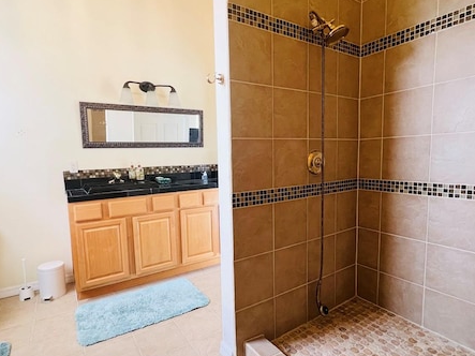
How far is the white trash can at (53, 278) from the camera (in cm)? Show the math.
Opposite edges: (52, 260), (52, 300)
True span across the line of sight ≈ 32.6 cm
Span in pixels = 300 − 260 = 40 px
Focal length ≈ 280 px
Distance = focal length × true span ÷ span in pixels = 280 × 32.6 ÷ 40 = 228.2 cm
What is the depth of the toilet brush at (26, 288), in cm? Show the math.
Opposite edges: (24, 258), (23, 301)
True span across the line of sight ≈ 35.8 cm
Span in pixels = √((24 − 23)² + (301 − 258)²) = 43 px
Distance = focal length × true span ÷ span in pixels = 280 × 35.8 ÷ 43 = 233.1 cm
